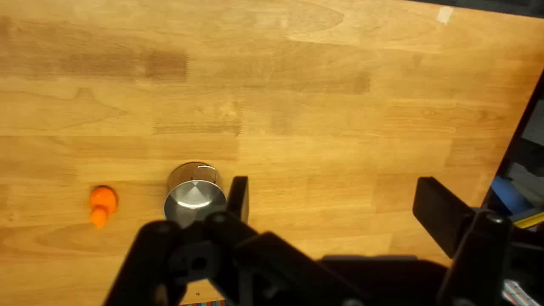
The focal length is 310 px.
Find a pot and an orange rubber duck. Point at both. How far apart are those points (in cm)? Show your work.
Pot: pixel (193, 196), depth ≈ 51.7 cm
Orange rubber duck: pixel (103, 201), depth ≈ 46.8 cm
Difference in the image plane ≈ 12.3 cm
Depth difference = 51.7 - 46.8 = 4.9 cm
Distance = √(difference in the image plane² + depth difference²) = √(12.3² + 4.9²) = 13.2 cm
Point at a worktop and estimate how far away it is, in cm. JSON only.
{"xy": [305, 140], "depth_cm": 53.6}
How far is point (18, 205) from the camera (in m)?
0.473
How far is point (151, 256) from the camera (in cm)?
9.3
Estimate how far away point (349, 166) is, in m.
0.581
